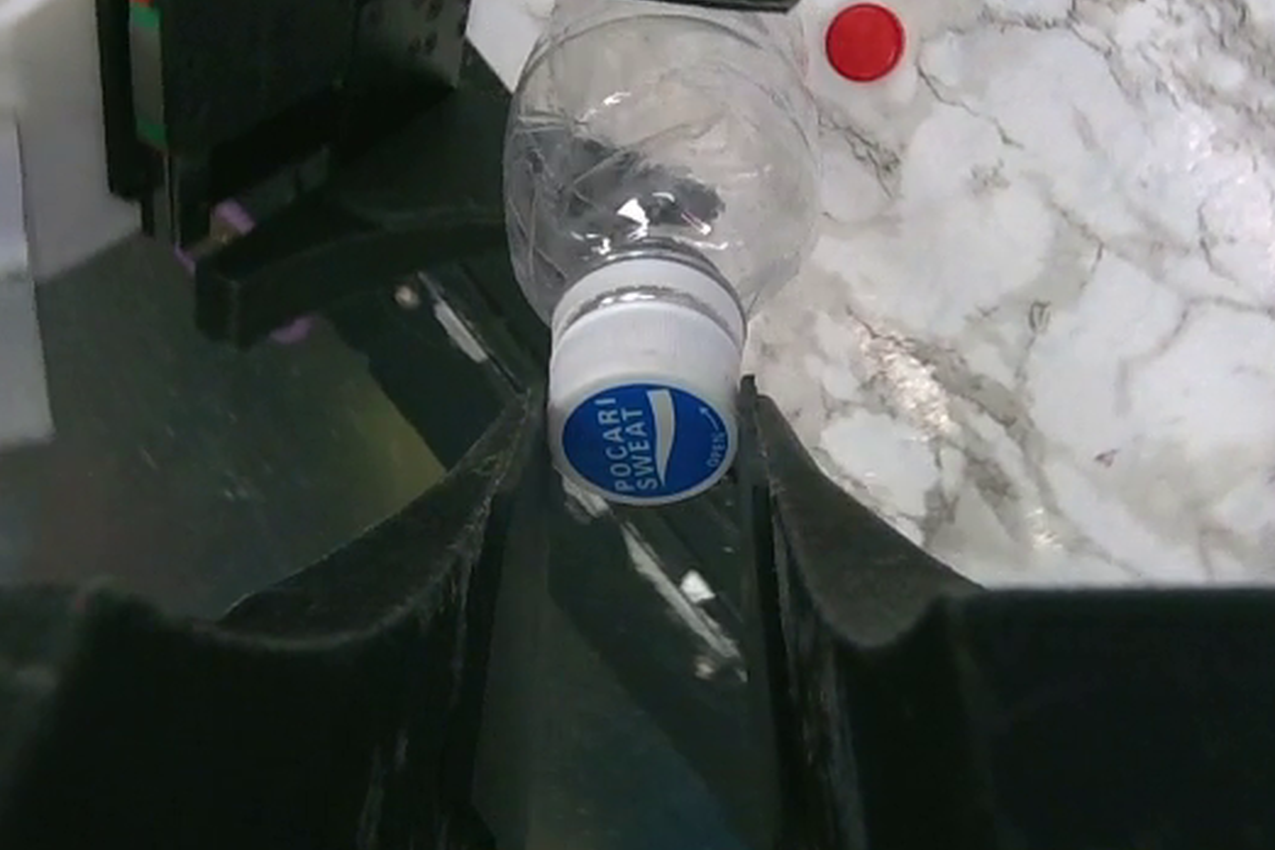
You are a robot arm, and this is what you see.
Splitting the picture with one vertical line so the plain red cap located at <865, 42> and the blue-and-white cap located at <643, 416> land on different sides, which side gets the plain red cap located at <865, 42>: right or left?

right

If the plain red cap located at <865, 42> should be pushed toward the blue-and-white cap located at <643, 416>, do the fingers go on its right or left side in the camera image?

right

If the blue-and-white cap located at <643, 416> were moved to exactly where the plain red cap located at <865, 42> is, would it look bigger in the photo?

no

